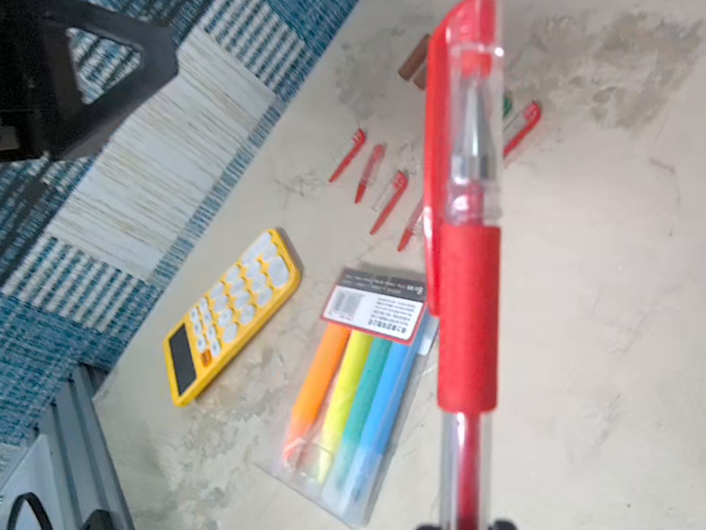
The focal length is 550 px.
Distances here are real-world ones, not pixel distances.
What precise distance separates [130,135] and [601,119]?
501 mm

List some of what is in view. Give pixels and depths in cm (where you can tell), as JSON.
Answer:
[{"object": "highlighter pack", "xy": [358, 392], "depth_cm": 34.5}, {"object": "brown cap", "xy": [414, 63]}, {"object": "red gel pen", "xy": [465, 307], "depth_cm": 9.0}]

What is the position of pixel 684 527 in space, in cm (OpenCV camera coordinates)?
(13.4, 10.0, 20.5)

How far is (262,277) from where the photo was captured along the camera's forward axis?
0.487m

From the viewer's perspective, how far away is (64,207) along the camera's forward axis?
63.8 centimetres

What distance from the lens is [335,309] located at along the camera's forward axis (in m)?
0.392

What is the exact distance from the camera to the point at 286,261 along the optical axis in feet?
1.570

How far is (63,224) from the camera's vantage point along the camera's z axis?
25.28 inches

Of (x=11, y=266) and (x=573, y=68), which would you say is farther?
(x=11, y=266)

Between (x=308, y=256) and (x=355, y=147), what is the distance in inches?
3.90

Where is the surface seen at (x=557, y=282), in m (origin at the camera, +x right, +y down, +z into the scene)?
(0.115, 0.010, 0.293)

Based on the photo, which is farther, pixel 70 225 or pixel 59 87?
pixel 70 225

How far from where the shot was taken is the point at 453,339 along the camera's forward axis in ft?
0.298

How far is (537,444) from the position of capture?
0.264 m

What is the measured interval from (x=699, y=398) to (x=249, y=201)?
1.516 ft

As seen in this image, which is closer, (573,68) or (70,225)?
(573,68)

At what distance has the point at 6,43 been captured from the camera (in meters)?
0.241

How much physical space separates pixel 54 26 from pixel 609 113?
0.281 meters
